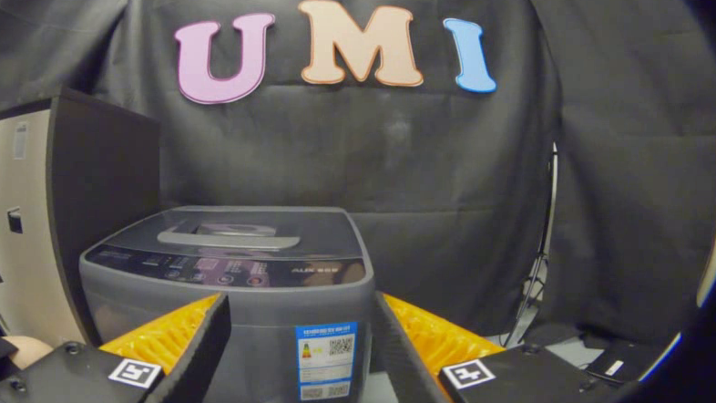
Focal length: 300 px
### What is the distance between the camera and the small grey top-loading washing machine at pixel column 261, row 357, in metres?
0.239m.

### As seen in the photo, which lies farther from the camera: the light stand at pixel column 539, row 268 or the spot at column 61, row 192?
The light stand at pixel column 539, row 268.

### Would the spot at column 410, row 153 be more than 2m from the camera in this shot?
Nope.

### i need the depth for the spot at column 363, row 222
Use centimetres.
76.8cm.

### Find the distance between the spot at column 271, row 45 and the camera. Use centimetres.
66.8cm.

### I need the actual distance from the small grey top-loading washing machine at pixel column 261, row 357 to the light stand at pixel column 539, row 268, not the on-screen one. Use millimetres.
1151mm.

